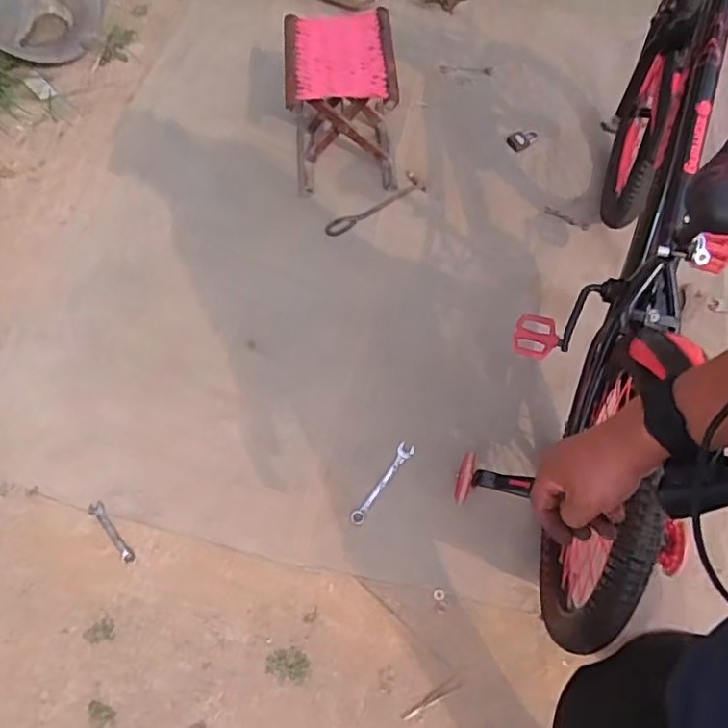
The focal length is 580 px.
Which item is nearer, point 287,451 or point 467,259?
point 287,451

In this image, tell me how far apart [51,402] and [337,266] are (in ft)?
2.472

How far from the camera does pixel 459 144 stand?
158.9 centimetres

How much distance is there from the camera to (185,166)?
4.990ft

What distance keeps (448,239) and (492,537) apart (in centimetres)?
74.1

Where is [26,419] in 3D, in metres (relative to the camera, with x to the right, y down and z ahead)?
(-0.746, 0.123, 1.276)

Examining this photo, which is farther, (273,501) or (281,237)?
(281,237)

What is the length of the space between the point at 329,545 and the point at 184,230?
860 mm

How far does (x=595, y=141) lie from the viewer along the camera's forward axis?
157.0 cm

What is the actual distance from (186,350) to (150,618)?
0.577 meters

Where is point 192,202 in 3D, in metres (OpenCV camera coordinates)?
(-0.447, -0.422, 1.507)

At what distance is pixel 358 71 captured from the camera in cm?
134.0

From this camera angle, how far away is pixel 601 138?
1.567m

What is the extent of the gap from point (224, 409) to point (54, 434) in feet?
1.221

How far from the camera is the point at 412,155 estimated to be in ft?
5.160

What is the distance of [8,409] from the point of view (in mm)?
1280

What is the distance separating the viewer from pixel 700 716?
46.0cm

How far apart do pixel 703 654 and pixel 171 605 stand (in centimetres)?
93.7

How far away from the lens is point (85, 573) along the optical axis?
1134mm

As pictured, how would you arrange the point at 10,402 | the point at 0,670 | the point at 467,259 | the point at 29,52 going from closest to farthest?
the point at 0,670 → the point at 10,402 → the point at 467,259 → the point at 29,52

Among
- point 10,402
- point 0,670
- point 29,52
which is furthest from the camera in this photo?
point 29,52

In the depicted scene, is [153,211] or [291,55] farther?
[153,211]

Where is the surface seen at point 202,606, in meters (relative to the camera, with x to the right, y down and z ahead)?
(-0.311, 0.466, 1.113)
